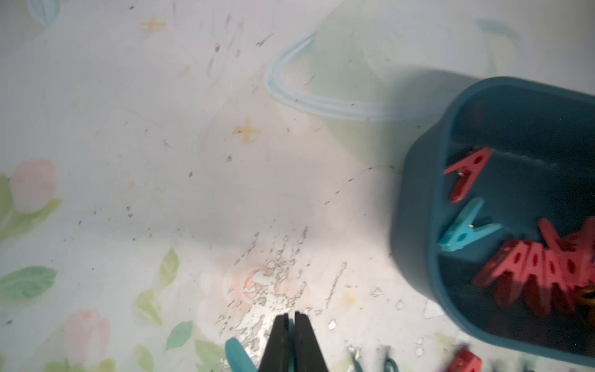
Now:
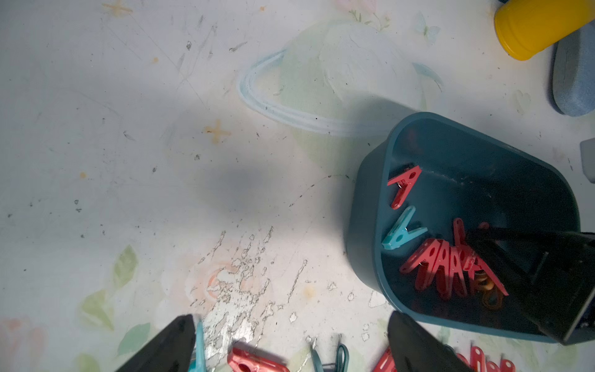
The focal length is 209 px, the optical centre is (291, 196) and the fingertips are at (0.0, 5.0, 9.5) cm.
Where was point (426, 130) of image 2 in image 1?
[498, 101]
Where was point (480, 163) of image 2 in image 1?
[580, 136]
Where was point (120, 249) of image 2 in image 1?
[164, 251]
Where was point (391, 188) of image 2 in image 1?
[449, 177]
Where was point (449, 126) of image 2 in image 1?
[533, 91]
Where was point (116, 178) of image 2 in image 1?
[158, 184]
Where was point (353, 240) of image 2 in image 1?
[401, 240]
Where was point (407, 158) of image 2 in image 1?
[471, 139]
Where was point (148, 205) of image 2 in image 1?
[186, 209]
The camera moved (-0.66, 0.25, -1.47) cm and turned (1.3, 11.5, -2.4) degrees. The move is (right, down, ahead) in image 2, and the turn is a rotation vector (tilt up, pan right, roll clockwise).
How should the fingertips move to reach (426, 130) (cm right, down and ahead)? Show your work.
In image 1: (498, 101)
Lens distortion: small
With the camera's turn undone = (498, 101) rotated by (-1.3, -11.5, 2.4) degrees = (430, 127)
Shift in x = 430 - 426 = 4 px, too small to triangulate
Depth by eye ≈ 19.7 cm
Right of the camera ≈ 12.8 cm
Down from the camera ≈ -5.9 cm
From the fingertips = (right, down, depth) - fingertips = (12.8, -5.9, 19.7) - (0.0, 5.0, 9.5) = (12.8, -10.9, 10.2) cm
If I closed now, would that point be between the fingertips? no
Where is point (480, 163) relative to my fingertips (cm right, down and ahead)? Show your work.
In image 1: (580, 136)
Lens distortion: small
With the camera's turn undone = (580, 136) rotated by (-1.3, -11.5, 2.4) degrees = (484, 162)
Shift in x = 484 - 480 = 4 px, too small to triangulate
Depth by eye ≈ 22.9 cm
Right of the camera = (x - centre x) · depth / focal length = (480 - 291) · 22.9 / 209 = 20.7 cm
Down from the camera = (y - centre y) · depth / focal length = (163 - 196) · 22.9 / 209 = -3.6 cm
From the fingertips = (right, down, depth) - fingertips = (20.7, -3.6, 22.9) - (0.0, 5.0, 9.5) = (20.7, -8.6, 13.4) cm
If I closed now, would that point be between the fingertips? no
